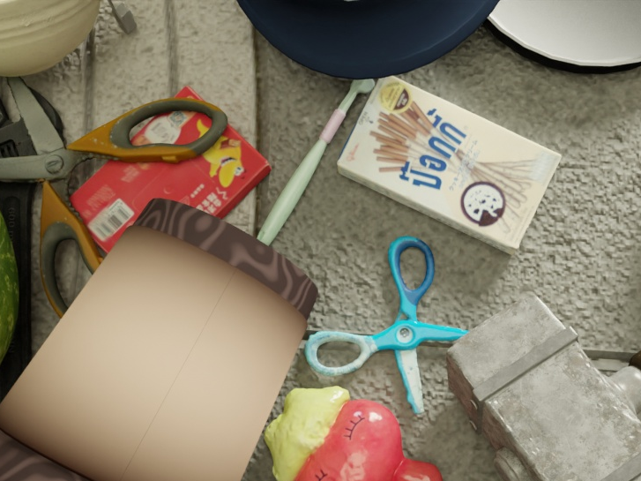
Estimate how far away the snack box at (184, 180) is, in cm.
60.9
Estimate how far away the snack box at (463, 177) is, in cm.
60.8
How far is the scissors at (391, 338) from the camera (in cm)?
60.2
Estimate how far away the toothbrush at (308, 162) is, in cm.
61.5
